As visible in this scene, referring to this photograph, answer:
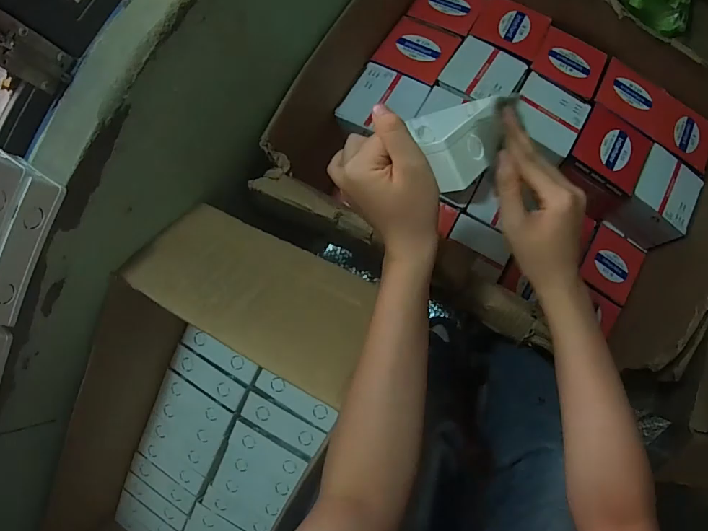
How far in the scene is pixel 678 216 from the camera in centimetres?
59.1

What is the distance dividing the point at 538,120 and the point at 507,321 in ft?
1.137

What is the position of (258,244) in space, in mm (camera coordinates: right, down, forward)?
(-102, -24, 469)

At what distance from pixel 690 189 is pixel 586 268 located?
26.3 centimetres

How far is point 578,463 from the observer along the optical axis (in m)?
0.311

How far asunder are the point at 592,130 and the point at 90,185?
70.7 cm

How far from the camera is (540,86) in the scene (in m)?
0.662

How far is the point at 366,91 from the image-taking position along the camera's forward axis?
0.701m

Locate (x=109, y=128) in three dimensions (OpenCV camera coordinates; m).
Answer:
(-0.210, -0.125, 0.332)

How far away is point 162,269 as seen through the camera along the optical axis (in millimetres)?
443

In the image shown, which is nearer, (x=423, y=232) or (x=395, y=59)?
(x=423, y=232)

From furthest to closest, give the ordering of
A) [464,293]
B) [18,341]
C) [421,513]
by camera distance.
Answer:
[464,293] > [421,513] > [18,341]

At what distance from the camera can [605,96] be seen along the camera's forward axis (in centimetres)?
64.0

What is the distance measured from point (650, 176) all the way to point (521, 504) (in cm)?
56.0

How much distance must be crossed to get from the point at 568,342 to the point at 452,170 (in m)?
0.167

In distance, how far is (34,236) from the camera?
29.5 centimetres

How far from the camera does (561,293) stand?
330mm

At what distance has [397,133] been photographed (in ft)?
1.020

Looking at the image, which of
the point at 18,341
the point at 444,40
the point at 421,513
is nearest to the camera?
the point at 18,341

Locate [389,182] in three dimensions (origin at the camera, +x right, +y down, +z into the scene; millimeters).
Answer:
(26, -60, 318)

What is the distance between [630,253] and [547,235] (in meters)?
0.588

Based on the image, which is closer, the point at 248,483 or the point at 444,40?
the point at 248,483

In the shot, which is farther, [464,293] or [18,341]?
[464,293]
